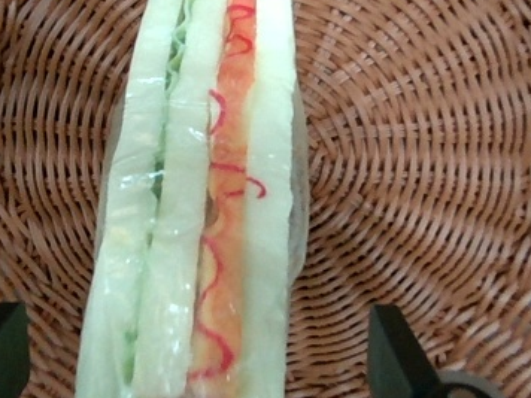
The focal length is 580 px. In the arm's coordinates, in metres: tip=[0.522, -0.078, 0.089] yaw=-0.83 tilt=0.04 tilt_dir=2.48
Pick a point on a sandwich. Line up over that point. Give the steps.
Sandwich: at (205, 227)
Where the gripper would land: (202, 313)
Error right in the image: about 0.002 m
Error up in the image: about 0.029 m
Image right, in the arm's axes = (cos(yaw), sin(yaw)) = (cos(-0.83), sin(-0.83)) = (0.675, -0.738)
Image up, in the arm's axes = (-sin(yaw), cos(yaw)) = (0.738, 0.675)
Move = error right * image right + error up * image up = 0.002 * (0.675, -0.738) + 0.029 * (0.738, 0.675) = (0.023, 0.018) m
New position = tip + move = (0.522, -0.078) + (0.023, 0.018) = (0.545, -0.060) m
Length of the move = sqrt(0.023^2 + 0.018^2) = 0.029 m
Lined up already (within 0.02 m)? 0.029 >= 0.02, so no
